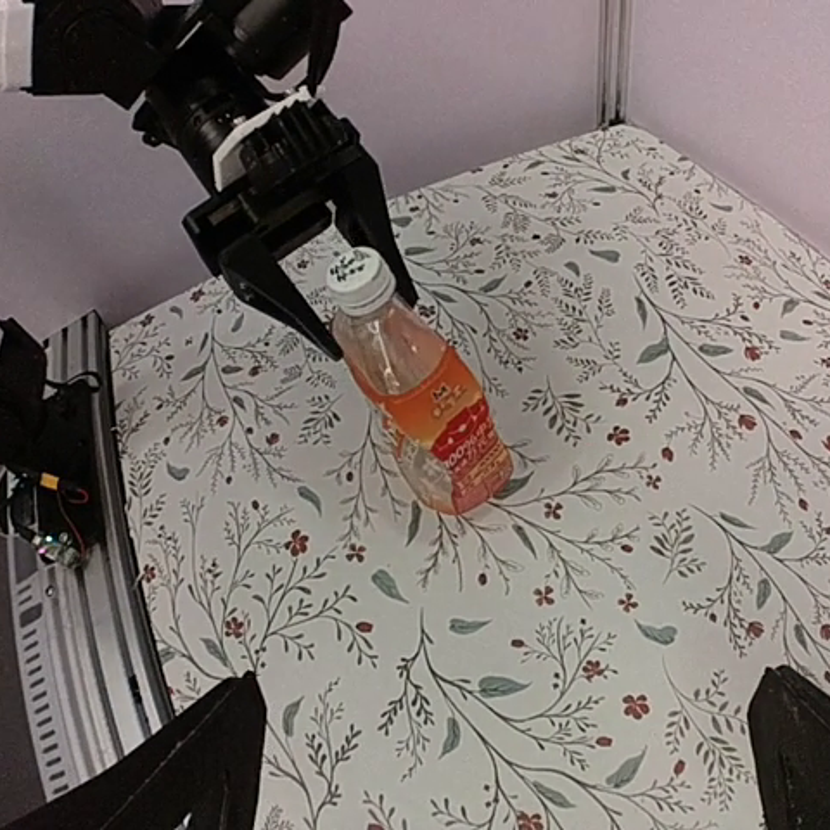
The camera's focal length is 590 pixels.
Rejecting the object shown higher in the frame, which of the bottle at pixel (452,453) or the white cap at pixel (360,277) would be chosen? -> The bottle.
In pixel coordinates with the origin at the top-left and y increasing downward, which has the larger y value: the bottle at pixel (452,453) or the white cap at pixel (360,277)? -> The bottle.
